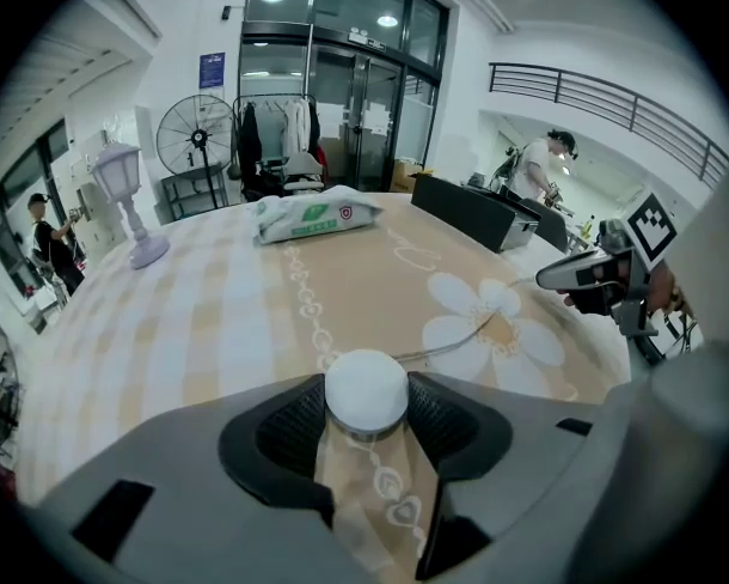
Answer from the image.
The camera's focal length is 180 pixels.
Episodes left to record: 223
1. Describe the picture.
A gripper holds a round white object over a table with a checked and floral cloth, with a wipes-style package, a small purple lamp, a fan and people in the room around it.
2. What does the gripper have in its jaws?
It is holding a round white object.
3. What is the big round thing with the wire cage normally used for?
Blowing air to cool a room
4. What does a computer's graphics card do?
It processes and renders the images shown on the screen.
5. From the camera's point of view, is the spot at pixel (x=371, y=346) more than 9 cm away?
Yes.
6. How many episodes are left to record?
There are 223 episodes left to record.
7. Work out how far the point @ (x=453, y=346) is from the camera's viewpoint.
14 cm.
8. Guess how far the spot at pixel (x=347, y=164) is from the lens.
284 cm.
